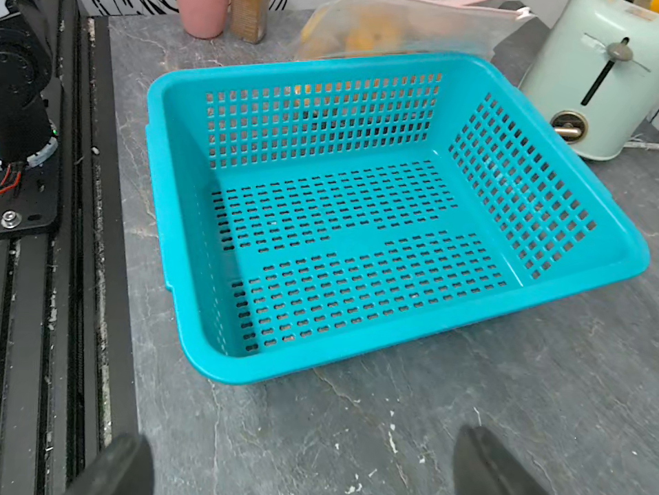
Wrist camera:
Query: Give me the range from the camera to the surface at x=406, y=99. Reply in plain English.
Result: The surface at x=406, y=99 sits 486 mm from the camera.
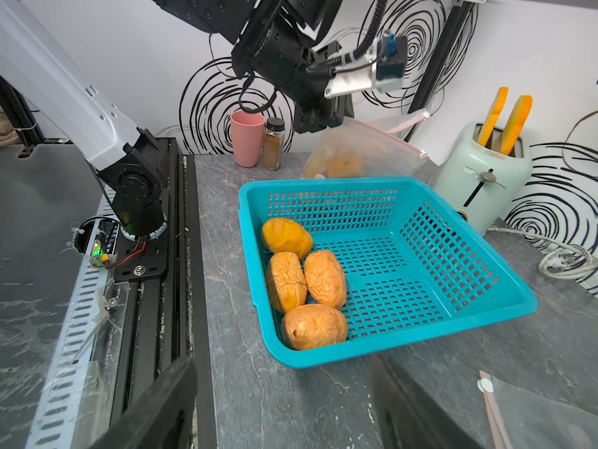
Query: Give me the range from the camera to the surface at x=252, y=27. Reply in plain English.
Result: The surface at x=252, y=27 sits 252 mm from the camera.
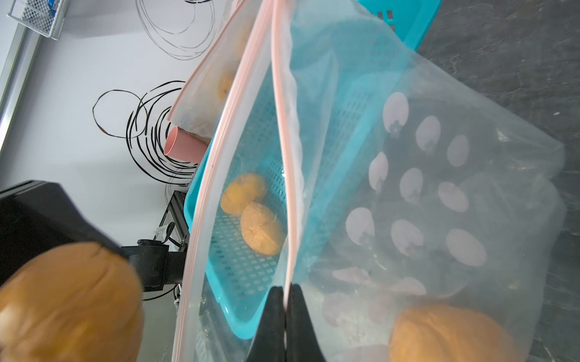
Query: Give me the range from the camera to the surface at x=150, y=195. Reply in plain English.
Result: The surface at x=150, y=195 sits 660 mm from the camera.
